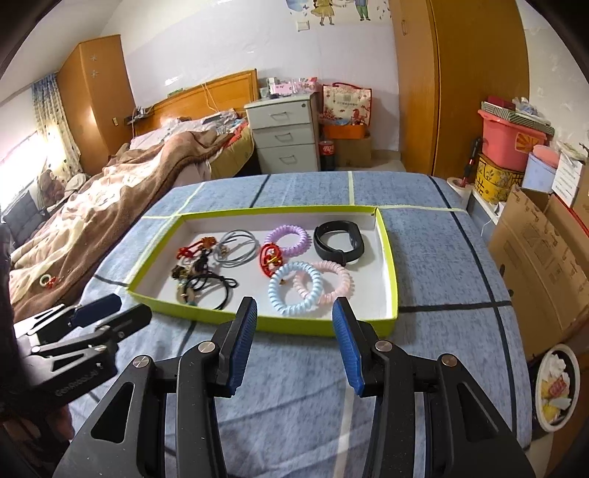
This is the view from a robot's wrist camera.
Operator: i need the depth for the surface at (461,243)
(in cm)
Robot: The surface at (461,243) sits about 22.7 cm away.
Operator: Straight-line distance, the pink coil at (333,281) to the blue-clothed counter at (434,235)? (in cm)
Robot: Roughly 14.8 cm.
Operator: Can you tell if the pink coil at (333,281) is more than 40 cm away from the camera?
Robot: No
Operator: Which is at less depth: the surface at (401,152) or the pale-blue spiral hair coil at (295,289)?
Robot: The pale-blue spiral hair coil at (295,289), it seems.
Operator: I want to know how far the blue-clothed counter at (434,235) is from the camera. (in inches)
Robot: Roughly 9.6 in from the viewpoint.
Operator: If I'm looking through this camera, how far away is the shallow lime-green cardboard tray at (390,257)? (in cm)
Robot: Its depth is about 19.3 cm.
